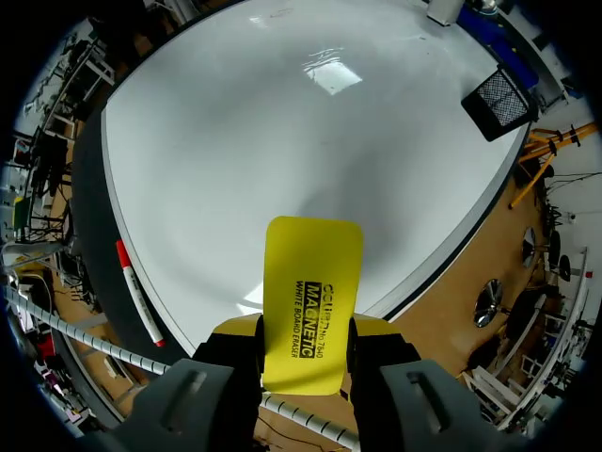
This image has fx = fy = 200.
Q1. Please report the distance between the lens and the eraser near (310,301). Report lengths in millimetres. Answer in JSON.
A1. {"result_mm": 97}

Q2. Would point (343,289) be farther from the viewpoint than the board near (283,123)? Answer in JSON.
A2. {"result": false}

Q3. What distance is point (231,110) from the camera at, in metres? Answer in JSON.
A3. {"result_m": 0.175}

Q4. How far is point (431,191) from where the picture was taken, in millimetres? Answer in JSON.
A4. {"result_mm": 169}

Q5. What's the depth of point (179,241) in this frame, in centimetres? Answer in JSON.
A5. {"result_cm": 17.2}

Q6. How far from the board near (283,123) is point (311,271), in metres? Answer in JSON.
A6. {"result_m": 0.148}

